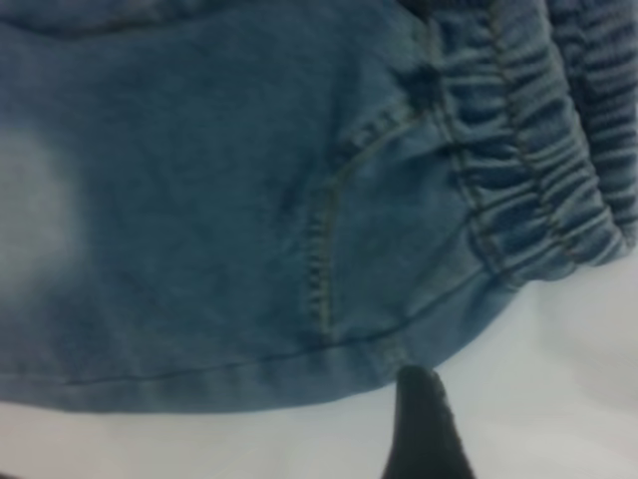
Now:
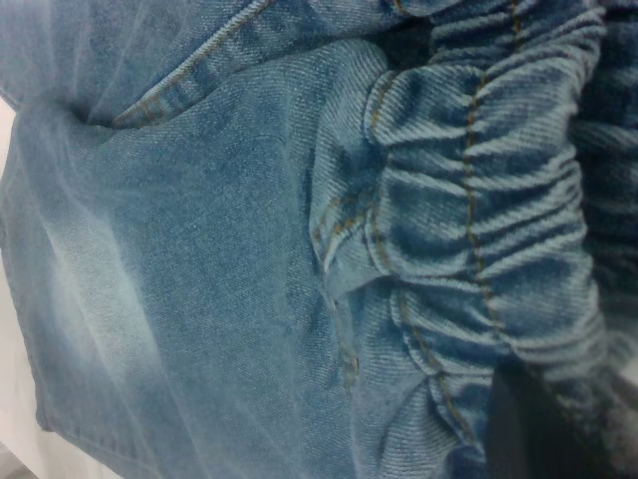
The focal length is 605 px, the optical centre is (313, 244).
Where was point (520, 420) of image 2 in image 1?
on the gripper
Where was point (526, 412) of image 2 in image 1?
on the gripper
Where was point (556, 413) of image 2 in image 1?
on the gripper
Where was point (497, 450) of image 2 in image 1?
on the gripper
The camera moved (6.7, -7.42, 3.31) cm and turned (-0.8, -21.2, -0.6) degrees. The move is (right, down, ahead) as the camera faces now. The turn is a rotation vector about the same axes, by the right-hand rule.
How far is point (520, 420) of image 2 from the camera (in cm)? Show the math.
Match in image 1: it moves with the camera, so can't triangulate
Depth by eye ≈ 10.1 cm
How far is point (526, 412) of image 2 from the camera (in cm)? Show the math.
Match in image 1: it moves with the camera, so can't triangulate
Depth by eye ≈ 10.3 cm
